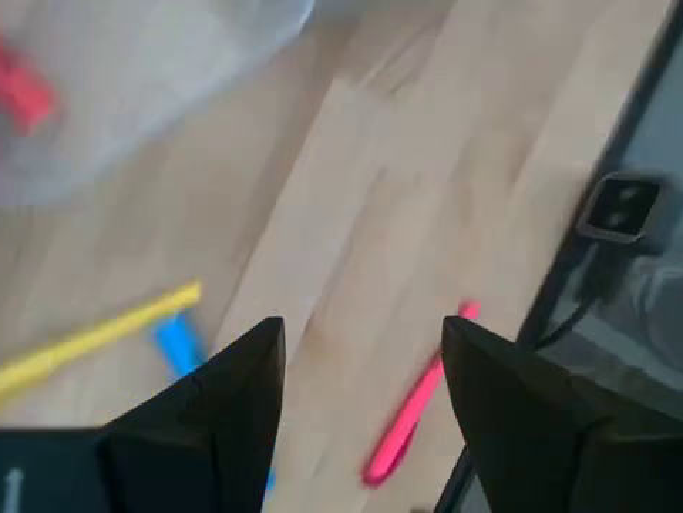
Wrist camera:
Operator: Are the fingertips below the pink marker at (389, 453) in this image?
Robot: no
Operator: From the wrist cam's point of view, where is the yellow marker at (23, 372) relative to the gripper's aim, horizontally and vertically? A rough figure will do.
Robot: 6 inches to the left; 3 inches down
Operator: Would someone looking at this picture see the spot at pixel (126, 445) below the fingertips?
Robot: yes
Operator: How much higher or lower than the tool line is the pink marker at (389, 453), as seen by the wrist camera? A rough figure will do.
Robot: 7 inches down
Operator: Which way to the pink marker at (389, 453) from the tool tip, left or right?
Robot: right
